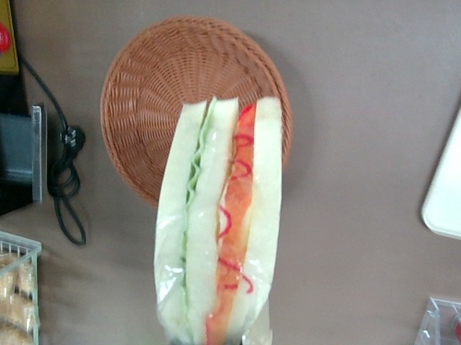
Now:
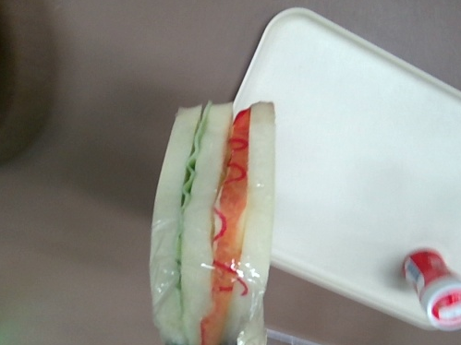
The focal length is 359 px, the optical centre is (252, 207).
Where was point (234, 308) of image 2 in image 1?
moved
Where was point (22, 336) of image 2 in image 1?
[283, 338]
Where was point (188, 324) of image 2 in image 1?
moved
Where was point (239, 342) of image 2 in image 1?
moved
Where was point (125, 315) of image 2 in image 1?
[367, 309]
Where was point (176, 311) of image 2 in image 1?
moved
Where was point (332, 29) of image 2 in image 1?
out of view
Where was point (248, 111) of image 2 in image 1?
moved
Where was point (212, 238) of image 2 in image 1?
moved
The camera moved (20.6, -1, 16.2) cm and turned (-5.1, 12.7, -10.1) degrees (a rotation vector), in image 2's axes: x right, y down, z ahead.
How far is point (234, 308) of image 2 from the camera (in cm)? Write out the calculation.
In image 1: it moved, so can't triangulate
Depth by eye ≈ 13.5 cm
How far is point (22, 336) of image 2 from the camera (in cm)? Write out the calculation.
In image 1: (283, 338)
Lens distortion: small
Corrected for the turn = (283, 338) rotated by (5.1, -12.7, 10.1) degrees = (183, 301)
Disparity in x = 183 − 22 = 161 px
Pixels from centre = 183 − 252 = -69 px
Depth = (focal length × move right − pixels from centre × move ahead) / disparity = (359 × 20.6 − (-69) × 16.2) / 161 = (7395.4 − (-1117.8)) / 161 = 8513.2 / 161 = 52.9 cm
